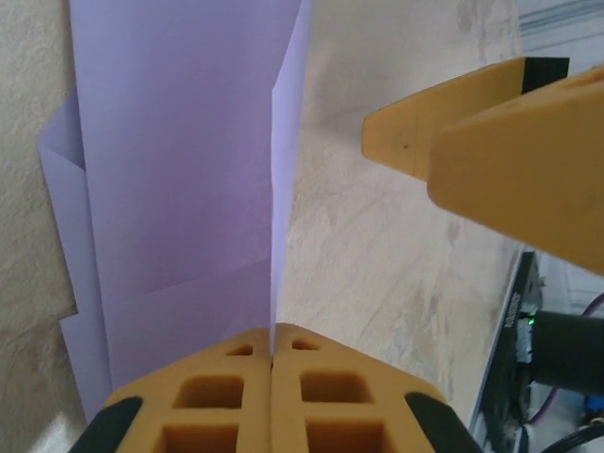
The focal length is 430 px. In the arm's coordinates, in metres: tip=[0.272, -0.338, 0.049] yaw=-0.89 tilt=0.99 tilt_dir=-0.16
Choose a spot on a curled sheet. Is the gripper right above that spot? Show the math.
Curled sheet: pixel (189, 21)
Going straight down, the gripper lands at: (177, 325)
Gap right in the picture ≈ -0.002 m
Gap up in the picture ≈ 0.087 m
Picture right, in the arm's axes = (cos(yaw), sin(yaw)) = (cos(-0.89), sin(-0.89)) = (0.629, -0.777)
Picture up, in the arm's axes = (-sin(yaw), cos(yaw)) = (0.777, 0.629)
Move = gap right * picture right + gap up * picture up = -0.002 * (0.629, -0.777) + 0.087 * (0.777, 0.629) = (0.066, 0.056) m
Target = tip + move = (0.272, -0.338) + (0.066, 0.056) = (0.338, -0.282) m
Length of the move = sqrt(0.066^2 + 0.056^2) = 0.087 m
Lined up (within 0.02 m)? 0.087 >= 0.02, so no
